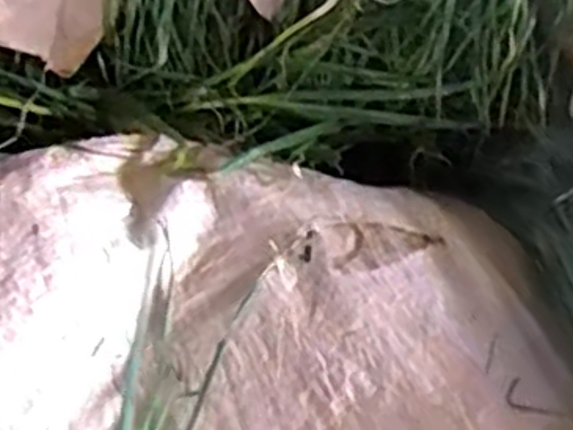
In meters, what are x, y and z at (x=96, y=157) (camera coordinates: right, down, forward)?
(-0.178, -0.054, 0.871)

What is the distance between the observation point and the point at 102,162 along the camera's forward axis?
868 millimetres

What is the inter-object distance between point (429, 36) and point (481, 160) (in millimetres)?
141

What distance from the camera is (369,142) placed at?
96.5 centimetres

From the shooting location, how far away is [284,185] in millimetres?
851

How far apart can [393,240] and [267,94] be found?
11.18 inches

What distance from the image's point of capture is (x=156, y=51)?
1.009 metres

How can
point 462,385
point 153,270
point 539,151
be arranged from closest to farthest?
point 462,385, point 153,270, point 539,151

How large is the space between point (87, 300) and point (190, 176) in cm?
19.0

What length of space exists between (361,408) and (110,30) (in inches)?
21.99

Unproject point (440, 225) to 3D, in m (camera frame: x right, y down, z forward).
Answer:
(0.143, 0.009, 0.839)

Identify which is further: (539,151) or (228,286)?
(539,151)

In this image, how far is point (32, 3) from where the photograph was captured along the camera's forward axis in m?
0.994

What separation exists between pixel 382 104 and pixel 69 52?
35.0cm

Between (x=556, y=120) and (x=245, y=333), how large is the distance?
0.430 m

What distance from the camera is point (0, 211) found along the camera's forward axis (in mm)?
760

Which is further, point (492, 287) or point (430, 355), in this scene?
point (492, 287)

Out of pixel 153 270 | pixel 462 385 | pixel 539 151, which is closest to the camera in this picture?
pixel 462 385

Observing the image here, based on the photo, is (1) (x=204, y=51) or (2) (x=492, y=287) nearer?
(2) (x=492, y=287)

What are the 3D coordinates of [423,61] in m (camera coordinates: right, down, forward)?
(0.144, -0.161, 0.950)

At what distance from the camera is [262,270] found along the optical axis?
2.444ft

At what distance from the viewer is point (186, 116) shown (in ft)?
3.356

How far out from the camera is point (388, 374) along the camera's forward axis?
65.0cm
